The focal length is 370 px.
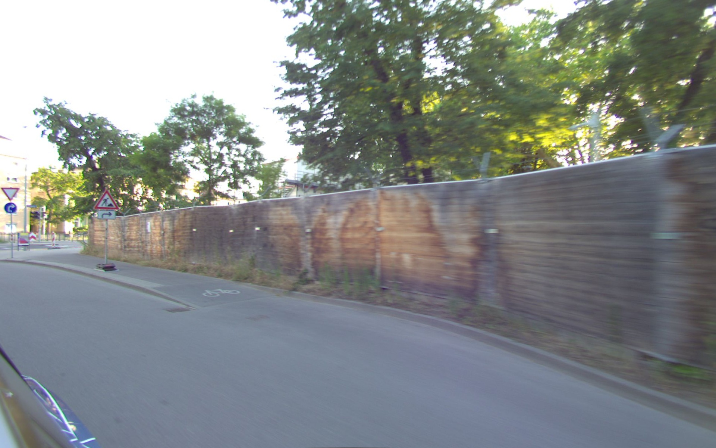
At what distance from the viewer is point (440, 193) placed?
22.1ft

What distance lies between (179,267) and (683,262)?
45.6 feet

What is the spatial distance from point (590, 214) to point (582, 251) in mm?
454

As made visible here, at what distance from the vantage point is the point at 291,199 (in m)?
9.83

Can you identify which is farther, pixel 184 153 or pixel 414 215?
pixel 184 153

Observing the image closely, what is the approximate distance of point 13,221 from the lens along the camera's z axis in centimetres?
6528

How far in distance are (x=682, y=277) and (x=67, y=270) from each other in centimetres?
1822

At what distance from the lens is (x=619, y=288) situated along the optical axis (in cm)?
422

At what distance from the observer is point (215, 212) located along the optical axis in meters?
12.9

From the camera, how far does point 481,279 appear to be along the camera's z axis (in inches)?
246

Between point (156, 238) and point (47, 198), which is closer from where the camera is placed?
point (156, 238)

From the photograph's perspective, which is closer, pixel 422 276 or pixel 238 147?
pixel 422 276

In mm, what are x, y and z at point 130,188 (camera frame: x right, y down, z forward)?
(-12661, -1898, 21192)

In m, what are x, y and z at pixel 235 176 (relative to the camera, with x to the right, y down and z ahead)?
(-5.12, -1.96, 16.24)

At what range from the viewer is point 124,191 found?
21.6 meters

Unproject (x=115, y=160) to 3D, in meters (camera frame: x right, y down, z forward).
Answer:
(-13.20, -3.37, 20.75)

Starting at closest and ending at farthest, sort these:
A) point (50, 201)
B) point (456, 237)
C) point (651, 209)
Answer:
point (651, 209) → point (456, 237) → point (50, 201)

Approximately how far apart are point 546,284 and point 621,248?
112 centimetres

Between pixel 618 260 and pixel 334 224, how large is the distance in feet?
18.6

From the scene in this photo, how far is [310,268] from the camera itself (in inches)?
368

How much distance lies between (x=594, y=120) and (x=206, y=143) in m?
14.3

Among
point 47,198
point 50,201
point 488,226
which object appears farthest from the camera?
point 47,198

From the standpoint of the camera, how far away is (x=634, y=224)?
4.04 meters
